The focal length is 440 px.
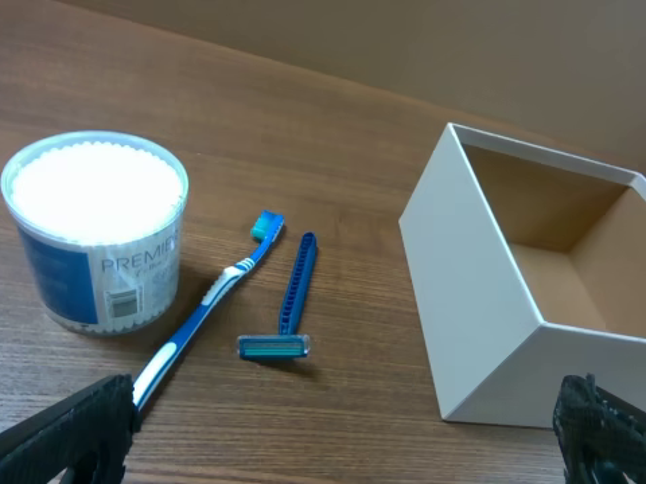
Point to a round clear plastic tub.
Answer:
[94, 230]

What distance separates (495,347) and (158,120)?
0.347 m

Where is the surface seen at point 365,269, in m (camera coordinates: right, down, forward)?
(0.033, 0.021, 0.339)

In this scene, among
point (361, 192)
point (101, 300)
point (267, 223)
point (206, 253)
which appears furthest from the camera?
point (361, 192)

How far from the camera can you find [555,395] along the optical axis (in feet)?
0.801

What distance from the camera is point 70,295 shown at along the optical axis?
22.2 centimetres

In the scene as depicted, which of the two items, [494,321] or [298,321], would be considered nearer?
[494,321]

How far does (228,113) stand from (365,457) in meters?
0.348

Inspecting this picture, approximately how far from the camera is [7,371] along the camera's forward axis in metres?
0.222

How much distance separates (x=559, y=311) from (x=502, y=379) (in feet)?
0.549

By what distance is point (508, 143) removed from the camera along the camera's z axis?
1.104ft

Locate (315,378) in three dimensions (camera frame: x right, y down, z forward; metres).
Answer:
(-0.004, 0.082, 0.261)

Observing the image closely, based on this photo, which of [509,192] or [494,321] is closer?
[494,321]

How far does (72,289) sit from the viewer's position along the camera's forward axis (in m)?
0.220

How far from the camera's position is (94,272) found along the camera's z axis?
0.209 meters

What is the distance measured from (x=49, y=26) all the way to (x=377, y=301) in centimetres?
45.8

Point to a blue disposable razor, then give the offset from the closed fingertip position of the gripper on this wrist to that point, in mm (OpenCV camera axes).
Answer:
(294, 296), offset (-24, 3, 199)

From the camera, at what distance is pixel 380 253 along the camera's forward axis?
356 millimetres

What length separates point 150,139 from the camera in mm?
385

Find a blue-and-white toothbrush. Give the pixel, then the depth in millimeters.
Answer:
(205, 307), 268 millimeters
